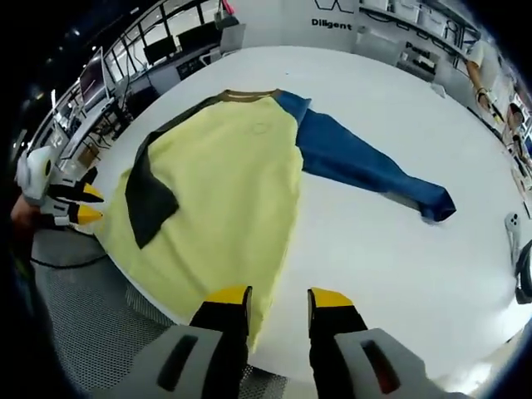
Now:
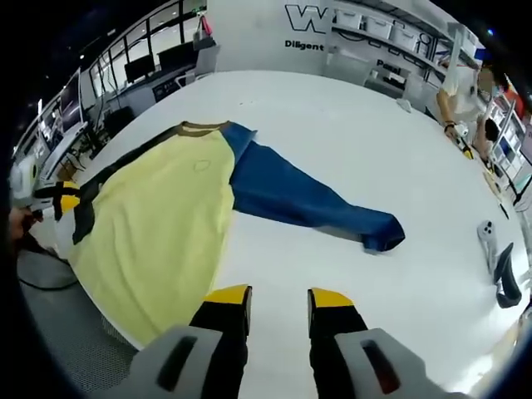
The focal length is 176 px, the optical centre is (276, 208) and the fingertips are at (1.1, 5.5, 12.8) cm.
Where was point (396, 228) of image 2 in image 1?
[448, 200]
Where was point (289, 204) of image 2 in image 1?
[357, 168]
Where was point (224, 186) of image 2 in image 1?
[293, 147]
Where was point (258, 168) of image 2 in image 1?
[320, 133]
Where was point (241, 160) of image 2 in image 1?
[302, 125]
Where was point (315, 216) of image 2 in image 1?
[381, 182]
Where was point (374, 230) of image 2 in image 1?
[430, 201]
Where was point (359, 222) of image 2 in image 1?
[418, 191]
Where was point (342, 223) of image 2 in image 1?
[403, 191]
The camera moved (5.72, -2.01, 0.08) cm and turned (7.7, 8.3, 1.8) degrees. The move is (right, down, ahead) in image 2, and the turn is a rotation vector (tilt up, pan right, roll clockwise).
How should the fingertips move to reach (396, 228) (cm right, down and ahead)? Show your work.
In image 1: (448, 200)
Lens distortion: too large to triangulate
Estimated depth ≈ 18.7 cm
Right of the camera ≈ 15.4 cm
Down from the camera ≈ 2.6 cm
From the fingertips = (right, down, depth) - fingertips = (15.4, 2.6, 18.7) - (1.1, 5.5, 12.8) = (14.3, -2.9, 5.9) cm
Is that point where the fingertips would close? no
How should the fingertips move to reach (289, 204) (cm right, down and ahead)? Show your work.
In image 1: (357, 168)
Lens distortion: too large to triangulate
Estimated depth ≈ 22.1 cm
Right of the camera = (x - centre x) · depth / focal length = (289 - 276) · 22.1 / 176 = 1.6 cm
Down from the camera = (y - centre y) · depth / focal length = (204 - 208) · 22.1 / 176 = -0.5 cm
From the fingertips = (right, down, depth) - fingertips = (1.6, -0.5, 22.1) - (1.1, 5.5, 12.8) = (0.5, -6.0, 9.3) cm
Is that point where the fingertips would close? no
